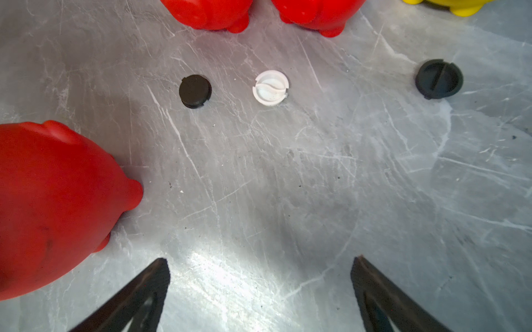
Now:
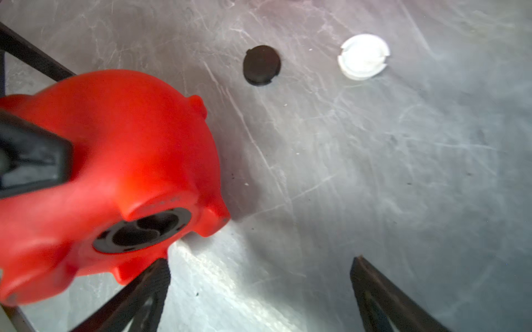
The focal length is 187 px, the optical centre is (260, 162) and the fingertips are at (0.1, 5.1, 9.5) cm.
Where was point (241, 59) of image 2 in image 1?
[178, 85]
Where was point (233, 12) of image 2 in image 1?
[173, 42]
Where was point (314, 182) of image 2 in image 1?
[234, 188]
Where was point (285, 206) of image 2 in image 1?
[212, 208]
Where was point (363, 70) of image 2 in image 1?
[271, 98]
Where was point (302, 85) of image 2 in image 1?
[228, 108]
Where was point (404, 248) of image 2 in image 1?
[294, 234]
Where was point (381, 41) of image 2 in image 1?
[284, 77]
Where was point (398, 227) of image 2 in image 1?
[291, 218]
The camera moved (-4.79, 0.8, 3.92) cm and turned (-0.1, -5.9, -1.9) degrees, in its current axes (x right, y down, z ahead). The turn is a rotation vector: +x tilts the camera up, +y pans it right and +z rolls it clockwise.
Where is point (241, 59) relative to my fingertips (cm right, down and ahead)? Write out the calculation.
In image 1: (178, 85)
Lens distortion: small
Corrected for the turn = (178, 85) rotated by (0.1, 5.9, 1.9) degrees = (202, 85)
Parallax in x = 202 − 241 = -39 px
Pixels from centre = 202 − 260 = -58 px
Depth = (focal length × move right − pixels from centre × move ahead) ÷ parallax = (187 × (-4.79) − (-58) × 3.92) ÷ (-39) = (-895.73 − (-227.36)) ÷ (-39) = -668.37 ÷ (-39) = 17.1 cm
Right of the camera ≈ -1.7 cm
Down from the camera ≈ -8.7 cm
From the fingertips = (right, down, depth) − fingertips = (-1.7, -8.7, 17.1) − (0.1, 5.1, 9.5) = (-1.8, -13.8, 7.6) cm
Would closing now pinch that exact spot? no
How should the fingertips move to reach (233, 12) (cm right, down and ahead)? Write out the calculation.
In image 1: (173, 42)
Lens distortion: small
Corrected for the turn = (173, 42) rotated by (0.1, 5.9, 1.9) degrees = (199, 44)
Parallax in x = 199 − 233 = -34 px
Pixels from centre = 199 − 260 = -61 px
Depth = (focal length × move right − pixels from centre × move ahead) ÷ parallax = (187 × (-4.79) − (-61) × 3.92) ÷ (-34) = (-895.73 − (-239.12)) ÷ (-34) = -656.61 ÷ (-34) = 19.3 cm
Right of the camera ≈ -2.8 cm
Down from the camera ≈ -14.5 cm
From the fingertips = (right, down, depth) − fingertips = (-2.8, -14.5, 19.3) − (0.1, 5.1, 9.5) = (-2.9, -19.6, 9.8) cm
Would closing now pinch that exact spot? no
